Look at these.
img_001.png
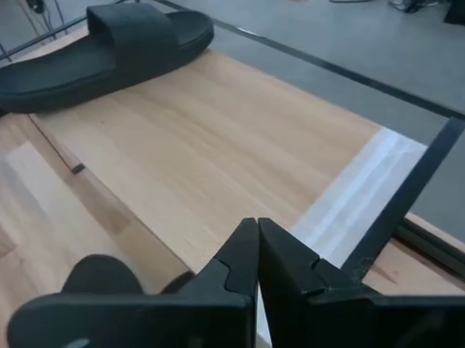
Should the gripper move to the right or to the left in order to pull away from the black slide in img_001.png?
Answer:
right
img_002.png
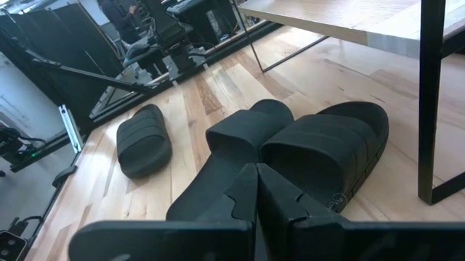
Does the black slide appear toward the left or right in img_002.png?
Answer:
left
